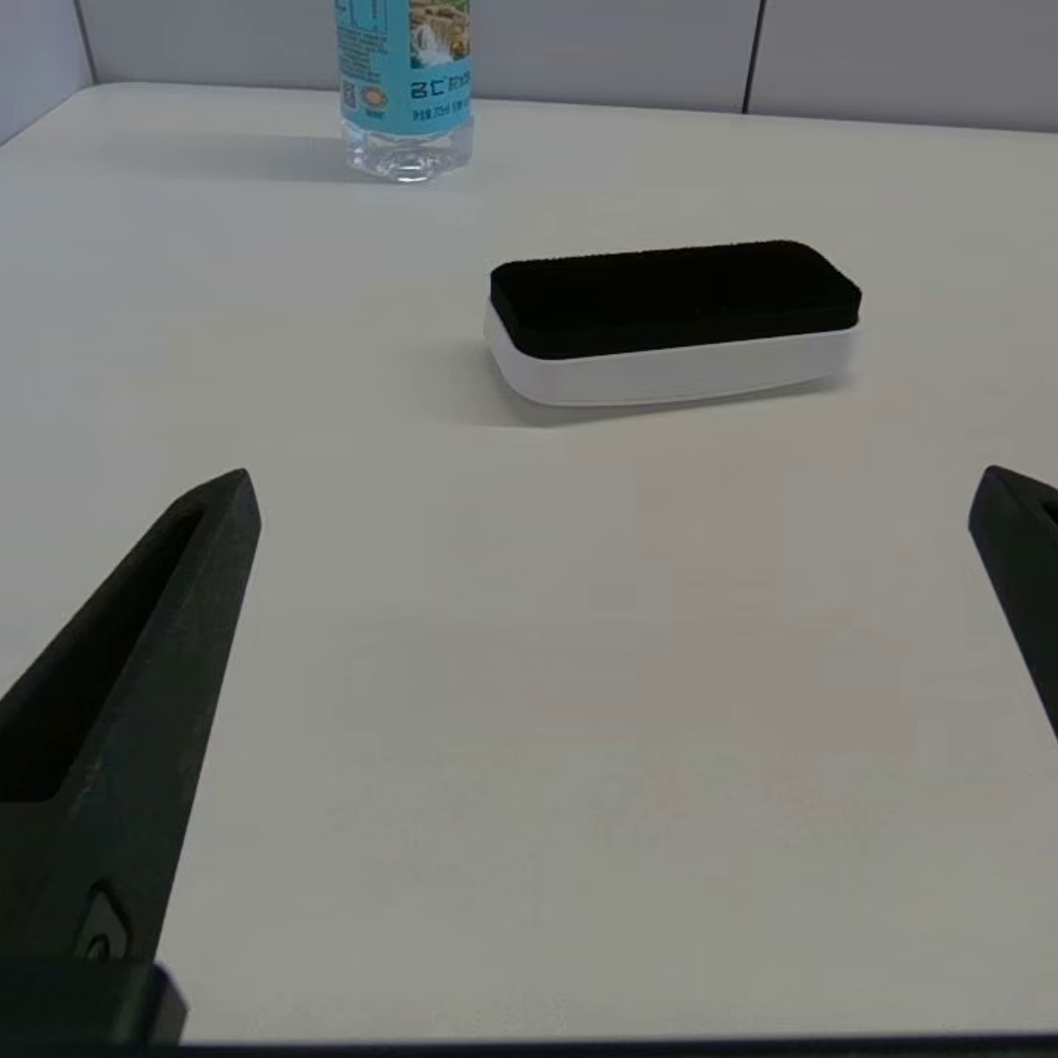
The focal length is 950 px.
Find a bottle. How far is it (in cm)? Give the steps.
Location: (388, 137)
Edge pixels: (342, 91), (469, 88)
Size in pixels = √((469 - 342)² + (91 - 88)²) = 127 px
Physical size ≈ 6.1 cm
Distance = focal length × physical size / size in pixels = 950 × 6.1 / 127 = 45.6 cm
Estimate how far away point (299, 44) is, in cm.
57.1
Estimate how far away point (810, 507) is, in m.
0.29
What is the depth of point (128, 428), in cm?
31.2
